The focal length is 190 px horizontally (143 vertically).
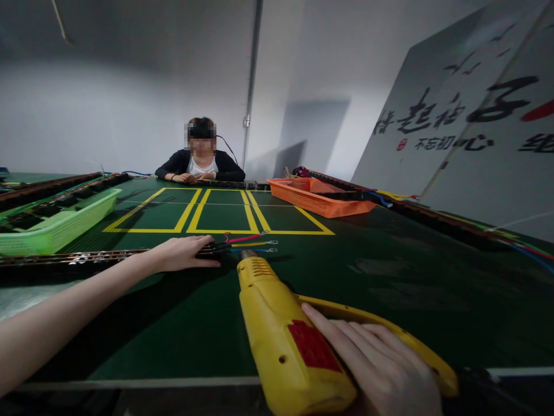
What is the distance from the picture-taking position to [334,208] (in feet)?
2.126

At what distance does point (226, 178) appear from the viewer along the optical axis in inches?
48.91

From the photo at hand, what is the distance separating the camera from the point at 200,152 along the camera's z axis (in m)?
1.173

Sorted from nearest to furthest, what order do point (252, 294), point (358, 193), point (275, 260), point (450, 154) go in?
point (252, 294) → point (275, 260) → point (358, 193) → point (450, 154)

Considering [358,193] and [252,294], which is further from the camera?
[358,193]

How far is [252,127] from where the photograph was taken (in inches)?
96.78

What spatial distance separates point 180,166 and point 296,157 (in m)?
2.241

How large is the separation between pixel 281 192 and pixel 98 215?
65.5cm

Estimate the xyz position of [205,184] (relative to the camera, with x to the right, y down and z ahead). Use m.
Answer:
(-0.405, -0.183, 0.989)

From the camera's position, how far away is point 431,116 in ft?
4.359

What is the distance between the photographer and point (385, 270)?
0.425 metres

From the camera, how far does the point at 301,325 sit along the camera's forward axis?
180 mm

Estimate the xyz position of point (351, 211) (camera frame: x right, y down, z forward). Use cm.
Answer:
(24.2, 1.3, 71.3)

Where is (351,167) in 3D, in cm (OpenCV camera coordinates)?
(135.9, -104.4, 402.6)

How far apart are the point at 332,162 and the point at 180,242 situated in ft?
12.129

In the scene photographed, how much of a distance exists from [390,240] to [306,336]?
0.490 meters

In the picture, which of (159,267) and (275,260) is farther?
(275,260)

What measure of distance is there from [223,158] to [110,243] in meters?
1.063

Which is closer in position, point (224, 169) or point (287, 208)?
point (287, 208)

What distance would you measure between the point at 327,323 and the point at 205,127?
134.9 centimetres

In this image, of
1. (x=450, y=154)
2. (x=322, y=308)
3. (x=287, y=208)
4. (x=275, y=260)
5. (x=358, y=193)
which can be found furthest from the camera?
(x=450, y=154)

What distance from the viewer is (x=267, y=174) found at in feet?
8.781

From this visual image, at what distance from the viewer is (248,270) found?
0.899 feet
